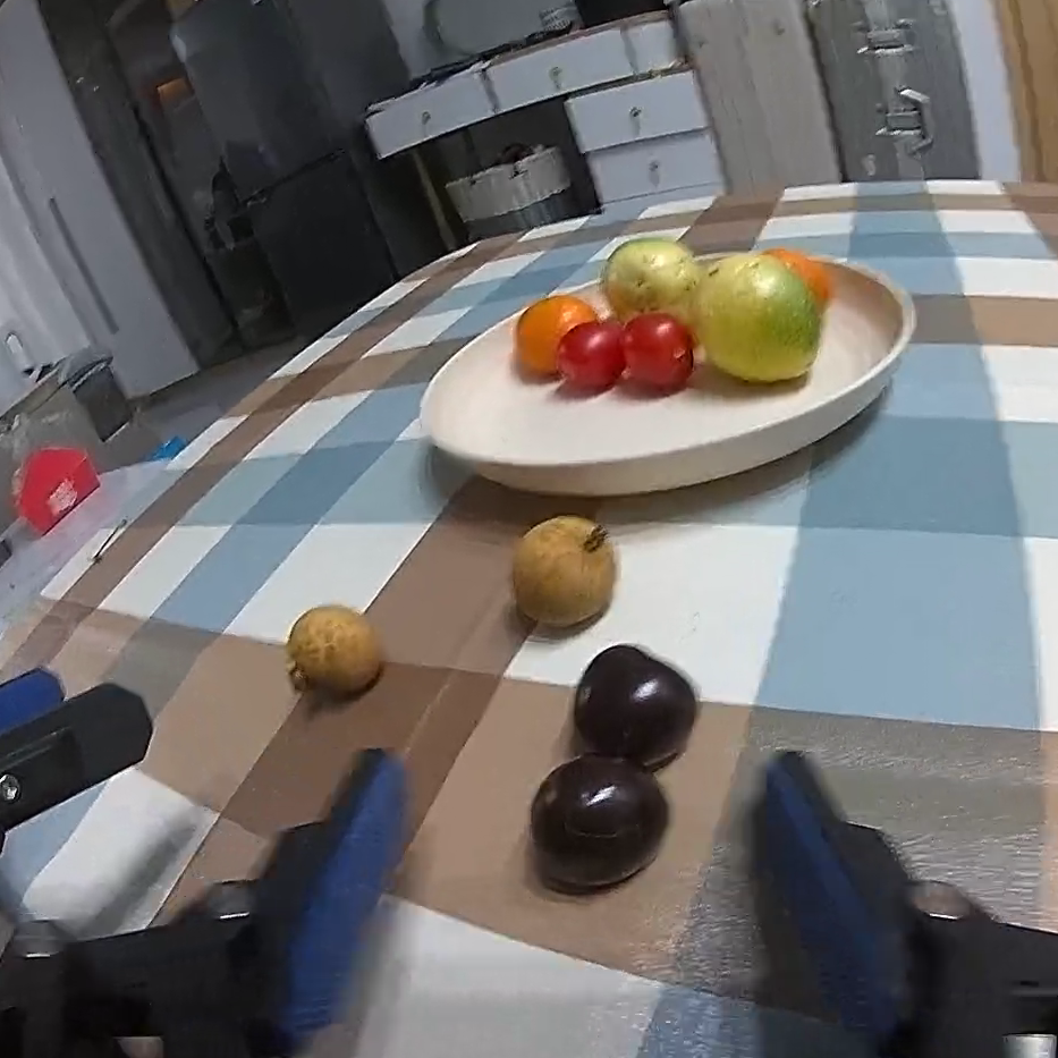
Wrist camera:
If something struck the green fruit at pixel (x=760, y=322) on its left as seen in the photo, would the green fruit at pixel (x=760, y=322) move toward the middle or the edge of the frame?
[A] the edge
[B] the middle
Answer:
A
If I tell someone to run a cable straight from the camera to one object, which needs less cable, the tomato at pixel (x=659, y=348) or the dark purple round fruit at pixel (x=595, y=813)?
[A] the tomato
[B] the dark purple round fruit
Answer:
B
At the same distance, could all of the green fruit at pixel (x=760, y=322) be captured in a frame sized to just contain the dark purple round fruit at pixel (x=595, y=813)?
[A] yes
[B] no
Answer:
B
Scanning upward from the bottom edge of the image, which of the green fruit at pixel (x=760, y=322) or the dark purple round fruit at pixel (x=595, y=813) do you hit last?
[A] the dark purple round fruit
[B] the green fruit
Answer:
B
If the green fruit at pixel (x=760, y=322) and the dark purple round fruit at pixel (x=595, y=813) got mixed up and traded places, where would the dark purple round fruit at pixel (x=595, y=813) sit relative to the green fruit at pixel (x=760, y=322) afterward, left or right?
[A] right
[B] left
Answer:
A
